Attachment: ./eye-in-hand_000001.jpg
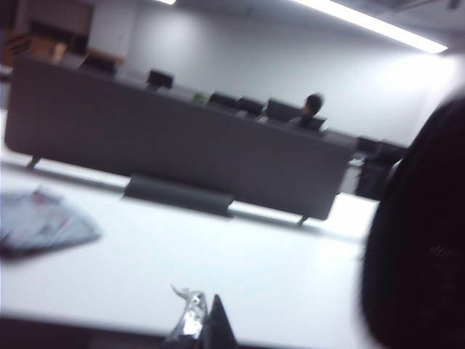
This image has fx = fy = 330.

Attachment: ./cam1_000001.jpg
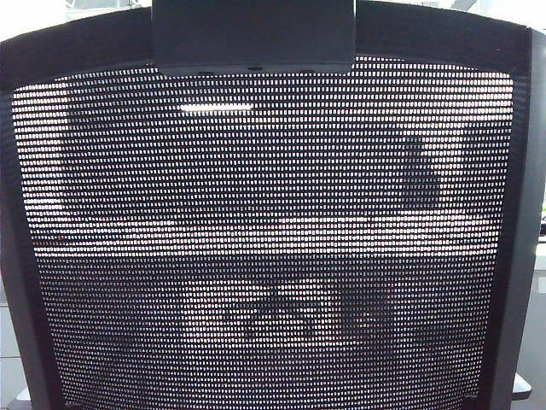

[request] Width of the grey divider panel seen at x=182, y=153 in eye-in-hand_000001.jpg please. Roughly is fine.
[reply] 12 inches
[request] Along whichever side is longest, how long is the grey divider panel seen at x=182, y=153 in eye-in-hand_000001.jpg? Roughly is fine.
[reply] 49 inches
